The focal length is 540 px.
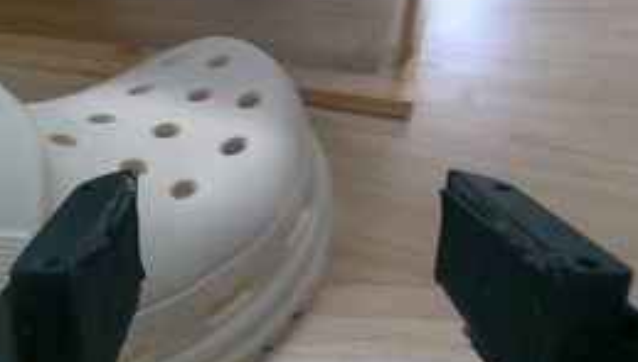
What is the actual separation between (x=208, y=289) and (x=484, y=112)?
0.183 meters

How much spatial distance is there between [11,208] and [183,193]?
63 millimetres

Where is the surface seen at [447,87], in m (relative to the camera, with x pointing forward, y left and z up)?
(0.296, -0.066, 0.050)

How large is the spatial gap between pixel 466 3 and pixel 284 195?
24.4 centimetres

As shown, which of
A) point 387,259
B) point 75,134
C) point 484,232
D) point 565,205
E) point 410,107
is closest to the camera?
point 484,232

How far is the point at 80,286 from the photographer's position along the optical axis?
0.214 feet

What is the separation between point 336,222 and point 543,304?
156mm

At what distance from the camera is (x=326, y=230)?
0.665ft

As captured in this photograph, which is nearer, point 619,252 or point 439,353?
point 439,353

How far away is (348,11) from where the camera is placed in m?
0.346

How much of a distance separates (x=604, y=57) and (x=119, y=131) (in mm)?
268

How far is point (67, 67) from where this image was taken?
0.995 ft

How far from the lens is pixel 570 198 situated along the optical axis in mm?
242

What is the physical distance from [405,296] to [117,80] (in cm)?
13.6

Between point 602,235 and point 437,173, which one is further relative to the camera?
point 437,173

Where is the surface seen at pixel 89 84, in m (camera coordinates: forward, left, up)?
(0.295, 0.133, 0.056)

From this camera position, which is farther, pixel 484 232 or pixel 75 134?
pixel 75 134

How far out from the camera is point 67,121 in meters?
0.168

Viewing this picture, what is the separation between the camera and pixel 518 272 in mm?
80

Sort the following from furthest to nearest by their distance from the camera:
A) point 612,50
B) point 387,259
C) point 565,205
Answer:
1. point 612,50
2. point 565,205
3. point 387,259

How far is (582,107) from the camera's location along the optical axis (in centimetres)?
28.5

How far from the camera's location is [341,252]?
0.716 ft

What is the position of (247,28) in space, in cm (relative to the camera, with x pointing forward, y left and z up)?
(33.3, 4.5, 9.6)
